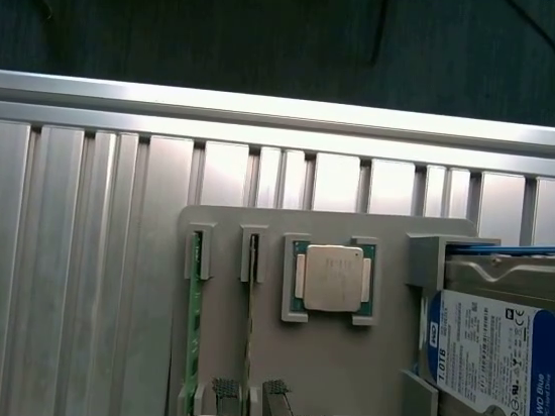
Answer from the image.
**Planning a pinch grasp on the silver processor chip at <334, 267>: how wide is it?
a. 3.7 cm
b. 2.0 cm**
a

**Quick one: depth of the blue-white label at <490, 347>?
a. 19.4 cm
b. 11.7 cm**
a

